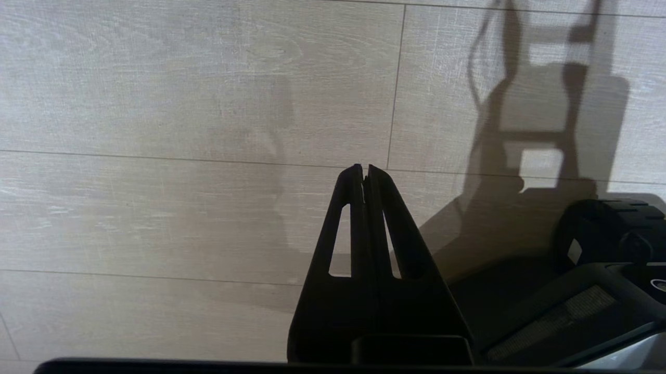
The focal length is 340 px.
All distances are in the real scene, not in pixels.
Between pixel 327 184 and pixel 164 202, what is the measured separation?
0.765 ft

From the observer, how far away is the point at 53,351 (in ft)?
1.959

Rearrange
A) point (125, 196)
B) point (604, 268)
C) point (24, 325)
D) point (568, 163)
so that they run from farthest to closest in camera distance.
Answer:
point (24, 325)
point (125, 196)
point (568, 163)
point (604, 268)

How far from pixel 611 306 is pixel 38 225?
0.703 metres

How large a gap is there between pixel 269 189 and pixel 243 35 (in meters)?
0.194

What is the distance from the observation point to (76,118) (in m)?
0.432

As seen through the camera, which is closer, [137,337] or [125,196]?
[125,196]

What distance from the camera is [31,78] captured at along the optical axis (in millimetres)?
415

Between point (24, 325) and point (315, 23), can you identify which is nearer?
point (315, 23)

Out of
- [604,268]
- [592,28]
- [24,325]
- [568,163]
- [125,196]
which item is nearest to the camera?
[604,268]

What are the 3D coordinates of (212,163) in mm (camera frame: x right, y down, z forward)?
(-164, -34, 452)

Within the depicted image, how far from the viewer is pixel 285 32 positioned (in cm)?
38.8

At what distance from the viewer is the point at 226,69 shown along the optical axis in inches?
15.94

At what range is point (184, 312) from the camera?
55.4 centimetres

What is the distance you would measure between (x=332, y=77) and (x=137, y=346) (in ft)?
1.861

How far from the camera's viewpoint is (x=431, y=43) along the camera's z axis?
0.389 m

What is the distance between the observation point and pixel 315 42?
392 mm

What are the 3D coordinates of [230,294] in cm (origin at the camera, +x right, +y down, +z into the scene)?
(-16.6, 16.8, 53.6)

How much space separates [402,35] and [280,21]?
0.140 m

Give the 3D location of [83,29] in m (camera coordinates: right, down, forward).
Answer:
(-0.293, -0.186, 0.391)

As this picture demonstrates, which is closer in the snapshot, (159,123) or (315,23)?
(315,23)

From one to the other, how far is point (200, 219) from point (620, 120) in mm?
568

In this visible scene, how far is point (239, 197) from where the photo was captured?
46.9 cm
